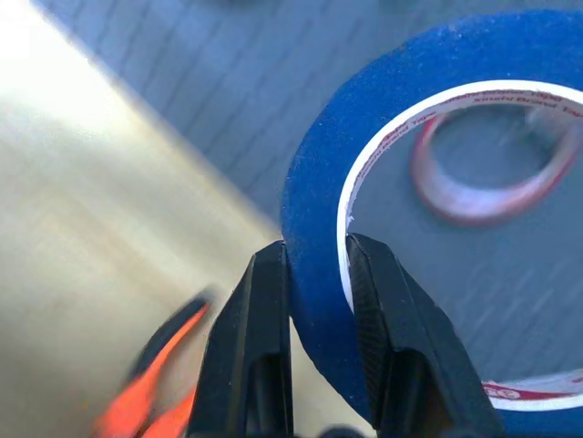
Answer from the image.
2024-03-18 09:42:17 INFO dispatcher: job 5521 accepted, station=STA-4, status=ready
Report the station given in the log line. STA-4
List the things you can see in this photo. A roll of blue tape held by dark gripper fingers, a blurry pinkish ring-shaped roll, an orange and black object, a grey textured surface and a pale wooden-looking surface.
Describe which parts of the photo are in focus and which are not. The gripper fingers and the thing they hold are fairly sharp, while the background is blurry.
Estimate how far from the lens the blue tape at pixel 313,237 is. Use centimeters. 9.2
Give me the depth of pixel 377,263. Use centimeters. 7.8
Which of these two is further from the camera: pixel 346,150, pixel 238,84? pixel 238,84
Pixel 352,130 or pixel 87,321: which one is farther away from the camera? pixel 87,321
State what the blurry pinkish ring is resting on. It is resting on the grey-blue textured surface.
